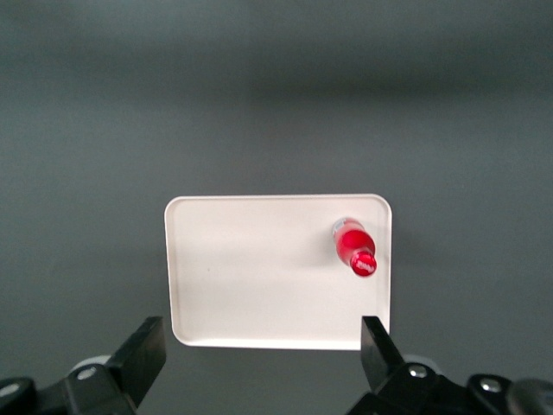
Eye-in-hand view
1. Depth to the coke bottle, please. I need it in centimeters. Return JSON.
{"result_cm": 39.7}
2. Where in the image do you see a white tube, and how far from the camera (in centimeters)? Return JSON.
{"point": null, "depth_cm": null}
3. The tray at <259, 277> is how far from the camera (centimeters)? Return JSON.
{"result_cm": 56.2}
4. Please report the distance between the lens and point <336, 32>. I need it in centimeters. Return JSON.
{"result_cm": 51.3}
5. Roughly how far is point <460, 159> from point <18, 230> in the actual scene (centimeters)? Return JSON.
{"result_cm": 75.5}
